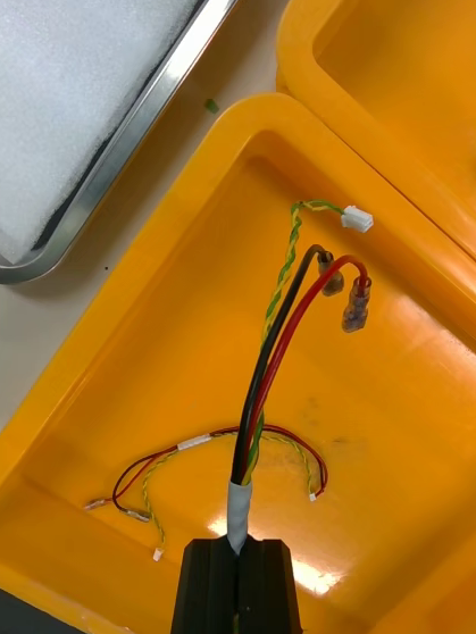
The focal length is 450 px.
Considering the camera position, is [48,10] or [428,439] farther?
[428,439]

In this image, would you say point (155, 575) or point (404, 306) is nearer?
point (404, 306)

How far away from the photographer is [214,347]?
0.283 metres

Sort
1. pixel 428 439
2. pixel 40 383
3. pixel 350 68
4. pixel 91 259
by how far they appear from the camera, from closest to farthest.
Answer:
pixel 40 383 < pixel 350 68 < pixel 91 259 < pixel 428 439

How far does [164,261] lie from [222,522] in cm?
20.7

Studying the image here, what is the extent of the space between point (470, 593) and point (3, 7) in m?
0.456

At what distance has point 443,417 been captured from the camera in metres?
0.302

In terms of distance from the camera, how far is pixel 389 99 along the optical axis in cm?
25.0

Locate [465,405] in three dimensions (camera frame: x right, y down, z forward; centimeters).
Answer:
(15.4, 6.0, 30.0)

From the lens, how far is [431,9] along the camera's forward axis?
0.786ft

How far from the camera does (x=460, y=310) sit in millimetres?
244

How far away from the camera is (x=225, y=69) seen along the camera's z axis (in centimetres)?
24.6

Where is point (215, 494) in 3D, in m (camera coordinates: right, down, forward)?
(-0.016, 0.125, 0.311)

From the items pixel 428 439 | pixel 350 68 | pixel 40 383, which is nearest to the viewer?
pixel 40 383

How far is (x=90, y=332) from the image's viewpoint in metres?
0.213

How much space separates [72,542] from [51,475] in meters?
0.047

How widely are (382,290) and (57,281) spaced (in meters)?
0.199

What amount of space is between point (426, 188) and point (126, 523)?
11.27 inches

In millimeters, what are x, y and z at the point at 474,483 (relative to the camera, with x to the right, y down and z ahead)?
(171, 120, 317)

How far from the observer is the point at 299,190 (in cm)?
25.5

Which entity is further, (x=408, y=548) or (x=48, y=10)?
(x=408, y=548)

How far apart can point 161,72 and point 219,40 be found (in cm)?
4.3

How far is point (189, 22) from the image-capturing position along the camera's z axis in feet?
0.756
